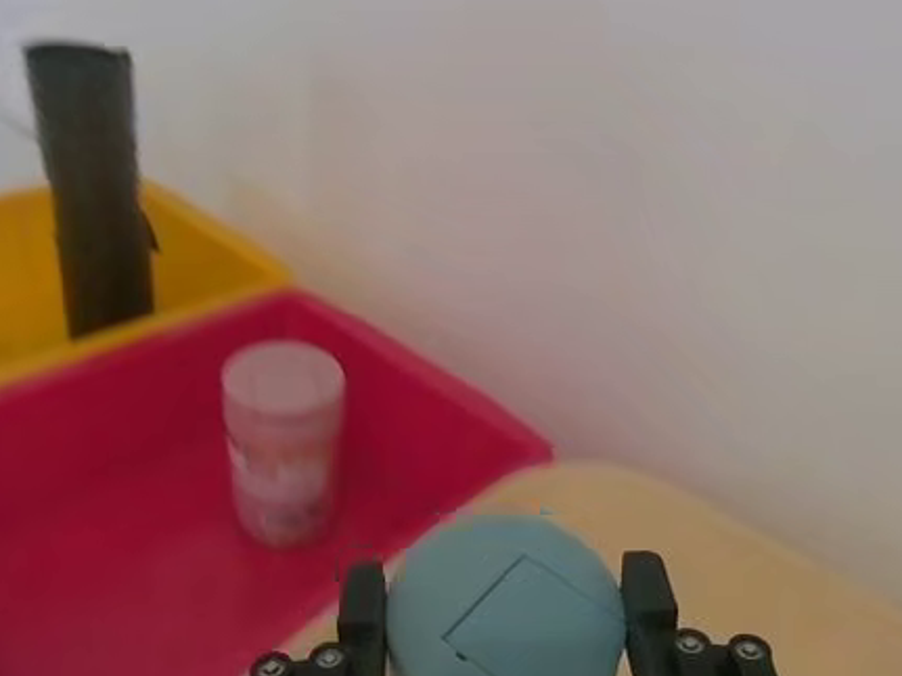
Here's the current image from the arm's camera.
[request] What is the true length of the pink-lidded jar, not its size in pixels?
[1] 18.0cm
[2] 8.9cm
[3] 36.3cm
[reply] 2
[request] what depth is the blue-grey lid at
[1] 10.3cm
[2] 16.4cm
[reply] 2
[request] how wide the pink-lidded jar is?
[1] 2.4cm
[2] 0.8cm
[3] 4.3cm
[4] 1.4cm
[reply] 3
